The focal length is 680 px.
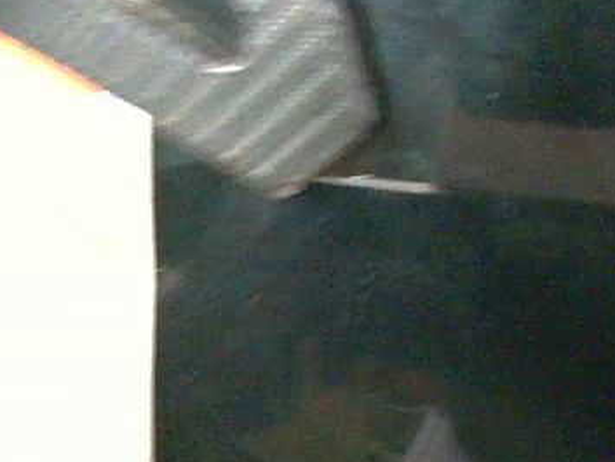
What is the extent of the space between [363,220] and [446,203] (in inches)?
0.42

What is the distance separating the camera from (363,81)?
0.255 ft

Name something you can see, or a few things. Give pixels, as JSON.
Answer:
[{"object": "phone", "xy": [486, 309]}]

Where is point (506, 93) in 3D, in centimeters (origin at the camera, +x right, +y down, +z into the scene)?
(2.3, -1.6, 7.8)

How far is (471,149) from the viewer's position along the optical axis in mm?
81

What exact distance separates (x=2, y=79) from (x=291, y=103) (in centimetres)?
33.3

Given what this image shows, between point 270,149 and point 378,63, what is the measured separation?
0.052ft

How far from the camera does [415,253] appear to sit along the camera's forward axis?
0.086m

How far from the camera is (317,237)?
88 mm

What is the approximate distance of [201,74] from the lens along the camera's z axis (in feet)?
0.252

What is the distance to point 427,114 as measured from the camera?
0.081 meters

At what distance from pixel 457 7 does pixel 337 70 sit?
16mm

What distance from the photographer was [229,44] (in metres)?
0.076

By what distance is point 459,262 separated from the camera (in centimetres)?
8.5

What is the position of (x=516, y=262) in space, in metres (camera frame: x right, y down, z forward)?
(0.026, 0.004, 0.083)
